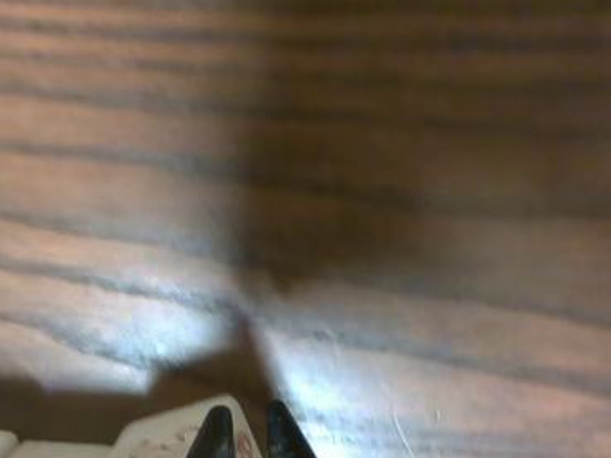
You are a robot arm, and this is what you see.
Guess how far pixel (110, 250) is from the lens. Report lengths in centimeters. 11.8cm
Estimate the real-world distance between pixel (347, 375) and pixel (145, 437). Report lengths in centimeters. 4.9cm
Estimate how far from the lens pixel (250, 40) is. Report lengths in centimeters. 11.0cm
